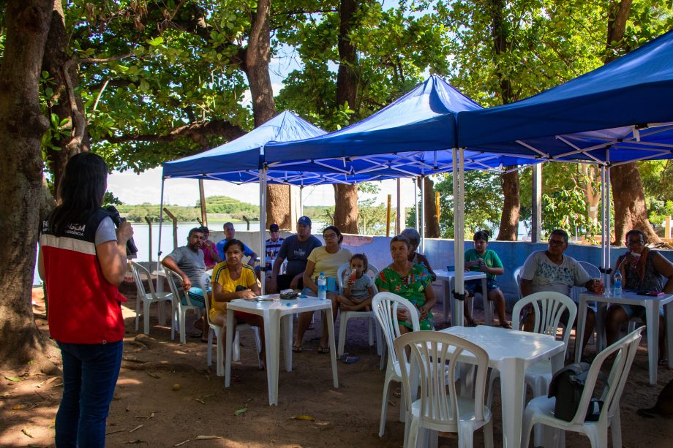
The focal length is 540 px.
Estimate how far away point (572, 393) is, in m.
2.688
